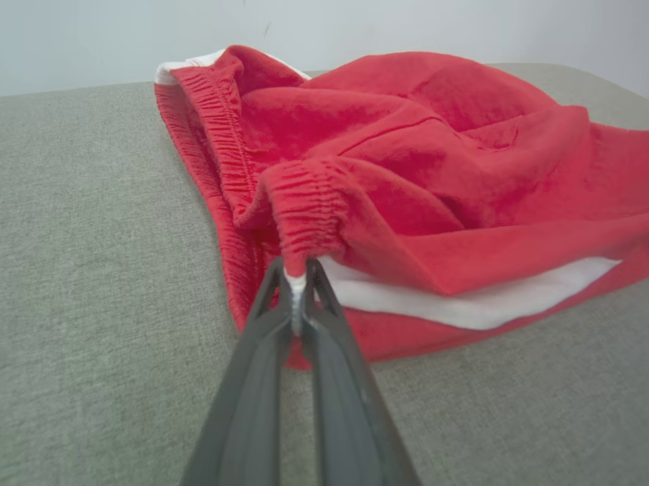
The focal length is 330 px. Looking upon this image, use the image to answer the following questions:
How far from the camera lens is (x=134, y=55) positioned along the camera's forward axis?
435mm

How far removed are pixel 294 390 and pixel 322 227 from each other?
65mm

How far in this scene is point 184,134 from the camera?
0.605 ft

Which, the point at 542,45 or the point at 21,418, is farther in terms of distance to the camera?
the point at 542,45

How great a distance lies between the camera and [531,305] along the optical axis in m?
0.156

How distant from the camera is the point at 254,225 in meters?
0.142

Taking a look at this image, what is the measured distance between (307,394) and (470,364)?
0.073m

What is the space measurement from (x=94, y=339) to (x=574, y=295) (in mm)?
227

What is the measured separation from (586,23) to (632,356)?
0.919 meters

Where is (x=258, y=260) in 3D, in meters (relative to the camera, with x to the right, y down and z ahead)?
(-0.029, 0.008, 0.142)

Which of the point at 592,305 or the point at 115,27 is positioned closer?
the point at 592,305

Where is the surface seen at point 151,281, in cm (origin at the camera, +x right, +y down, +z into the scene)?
(-7.7, 1.7, 13.8)

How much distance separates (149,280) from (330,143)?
10.8 cm

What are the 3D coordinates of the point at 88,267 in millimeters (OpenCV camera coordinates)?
(-108, 11, 136)

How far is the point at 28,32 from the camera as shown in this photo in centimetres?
36.4

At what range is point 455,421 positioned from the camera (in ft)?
0.428

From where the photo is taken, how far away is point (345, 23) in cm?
54.6

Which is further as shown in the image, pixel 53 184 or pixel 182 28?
pixel 182 28

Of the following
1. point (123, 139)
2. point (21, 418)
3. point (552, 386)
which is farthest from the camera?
point (123, 139)

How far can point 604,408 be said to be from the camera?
0.149 meters

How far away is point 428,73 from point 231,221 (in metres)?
0.169

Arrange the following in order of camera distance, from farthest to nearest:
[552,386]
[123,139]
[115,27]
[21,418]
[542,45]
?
[542,45] → [115,27] → [123,139] → [552,386] → [21,418]

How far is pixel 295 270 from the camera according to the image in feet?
0.312
